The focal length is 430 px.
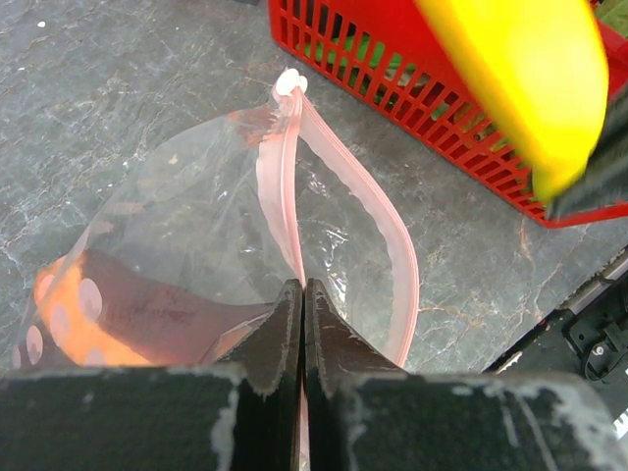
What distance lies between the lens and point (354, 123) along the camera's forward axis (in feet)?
1.530

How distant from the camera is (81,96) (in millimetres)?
423

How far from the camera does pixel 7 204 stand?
38.7 centimetres

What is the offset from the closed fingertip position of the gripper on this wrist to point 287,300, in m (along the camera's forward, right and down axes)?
(-0.026, -0.005, 0.000)

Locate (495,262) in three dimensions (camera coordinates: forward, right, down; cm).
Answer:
(45.5, 19.4, 2.9)

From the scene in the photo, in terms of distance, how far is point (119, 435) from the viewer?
30 millimetres

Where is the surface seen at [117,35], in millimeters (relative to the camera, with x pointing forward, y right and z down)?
(445, -209, -212)

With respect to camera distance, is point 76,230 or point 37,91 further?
point 37,91

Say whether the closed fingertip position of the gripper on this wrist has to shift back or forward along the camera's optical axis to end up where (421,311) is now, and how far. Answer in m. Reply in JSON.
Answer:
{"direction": "forward", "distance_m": 0.279}

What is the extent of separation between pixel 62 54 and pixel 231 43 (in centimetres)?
17.3

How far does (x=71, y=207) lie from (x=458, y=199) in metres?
0.394

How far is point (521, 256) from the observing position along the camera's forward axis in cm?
46.2

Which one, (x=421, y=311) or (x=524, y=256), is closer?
(x=421, y=311)

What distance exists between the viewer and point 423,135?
0.449m

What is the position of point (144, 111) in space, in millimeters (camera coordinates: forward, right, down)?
(430, -173, -127)

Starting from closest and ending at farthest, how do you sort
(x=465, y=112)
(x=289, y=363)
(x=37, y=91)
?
(x=289, y=363)
(x=465, y=112)
(x=37, y=91)

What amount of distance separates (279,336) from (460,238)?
1.298ft

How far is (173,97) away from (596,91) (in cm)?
39.9

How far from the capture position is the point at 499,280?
0.451 metres

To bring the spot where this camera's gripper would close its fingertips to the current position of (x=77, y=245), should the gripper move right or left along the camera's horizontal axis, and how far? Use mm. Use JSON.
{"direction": "left", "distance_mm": 214}

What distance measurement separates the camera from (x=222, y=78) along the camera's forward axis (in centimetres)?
45.3

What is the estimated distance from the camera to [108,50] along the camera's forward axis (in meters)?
0.440

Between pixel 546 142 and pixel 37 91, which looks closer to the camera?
pixel 546 142

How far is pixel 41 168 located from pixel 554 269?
53.9cm

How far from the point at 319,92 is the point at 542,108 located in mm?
360

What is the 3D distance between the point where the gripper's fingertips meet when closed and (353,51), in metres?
0.314

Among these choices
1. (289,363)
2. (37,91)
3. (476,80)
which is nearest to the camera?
(289,363)
